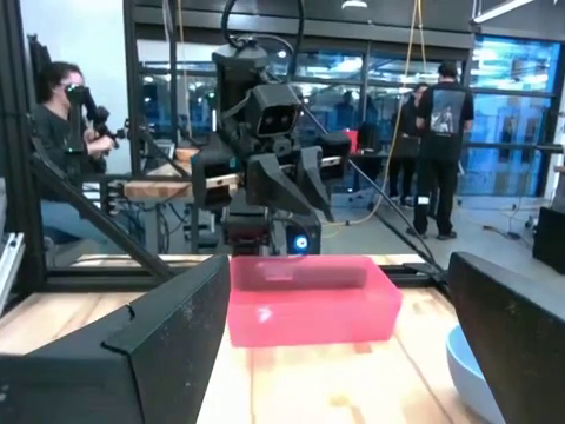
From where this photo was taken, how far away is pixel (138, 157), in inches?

74.0 in, roughly.

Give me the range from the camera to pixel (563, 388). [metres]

Roughly 0.067 m.

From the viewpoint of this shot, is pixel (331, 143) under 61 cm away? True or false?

True

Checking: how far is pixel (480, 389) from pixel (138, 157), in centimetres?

Roughly 180.7 cm.

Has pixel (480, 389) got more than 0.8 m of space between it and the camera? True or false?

False

